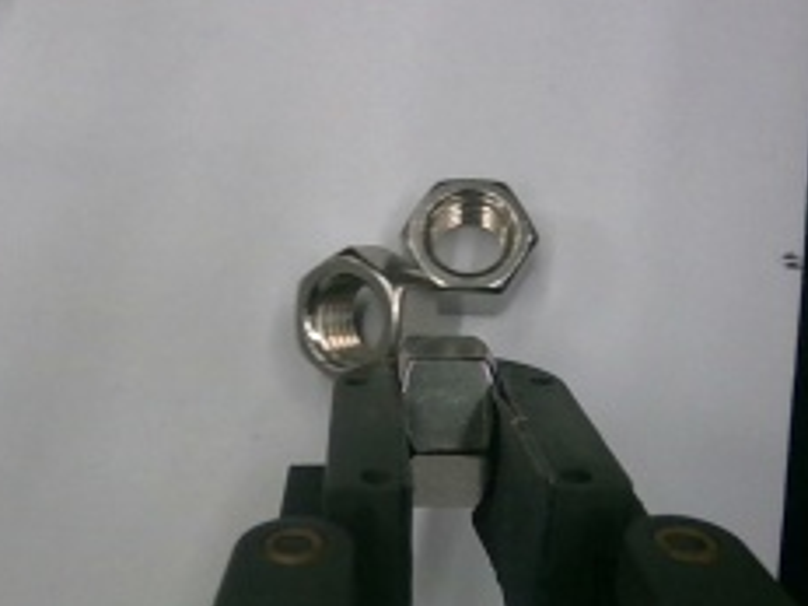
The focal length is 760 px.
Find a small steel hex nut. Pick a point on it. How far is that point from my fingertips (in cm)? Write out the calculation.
Where the fingertips would meet: at (450, 415), depth: about 11.2 cm
Small steel hex nut: at (466, 204), depth: about 13.0 cm
Forward = object depth - fingertip depth = 13.0 - 11.2 = 1.8 cm
Right of the fingertips: about 0.5 cm
Down from the fingertips: about -3.5 cm
Straight-line distance = sqrt(forward^2 + right^2 + down^2) = sqrt(1.8^2 + 0.5^2 + (-3.5)^2) = 4.0 cm
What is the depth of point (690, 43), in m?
0.145
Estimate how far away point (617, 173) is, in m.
0.139
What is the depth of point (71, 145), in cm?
15.2
